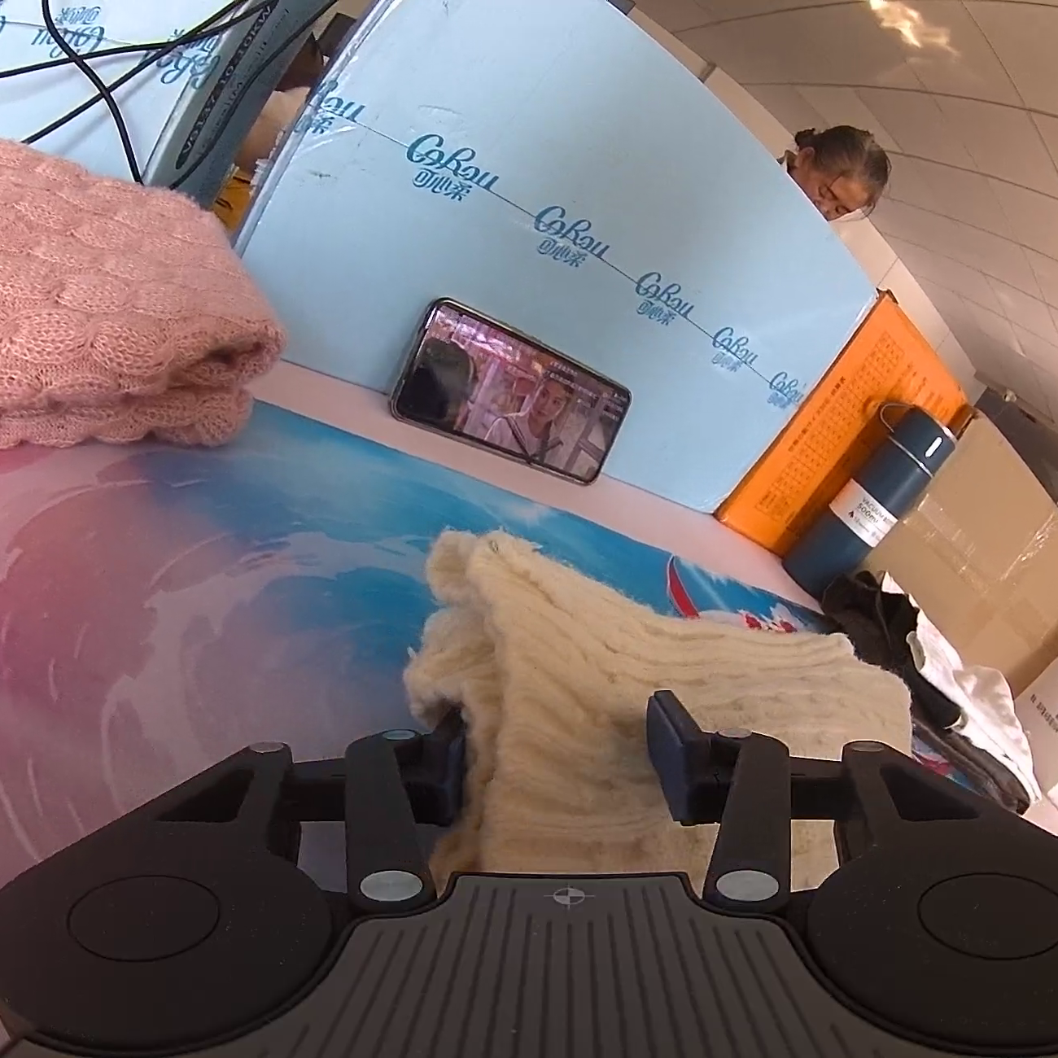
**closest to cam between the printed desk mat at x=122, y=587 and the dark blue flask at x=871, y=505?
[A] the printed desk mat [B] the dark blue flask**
A

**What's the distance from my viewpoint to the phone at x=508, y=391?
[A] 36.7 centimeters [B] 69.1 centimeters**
A

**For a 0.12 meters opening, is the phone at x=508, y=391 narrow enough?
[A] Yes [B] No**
A

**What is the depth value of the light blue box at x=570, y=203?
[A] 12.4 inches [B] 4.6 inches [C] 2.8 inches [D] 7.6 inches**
A

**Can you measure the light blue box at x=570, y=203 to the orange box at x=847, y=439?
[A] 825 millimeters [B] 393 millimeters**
B

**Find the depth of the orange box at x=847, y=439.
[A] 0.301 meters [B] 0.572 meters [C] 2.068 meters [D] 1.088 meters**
B

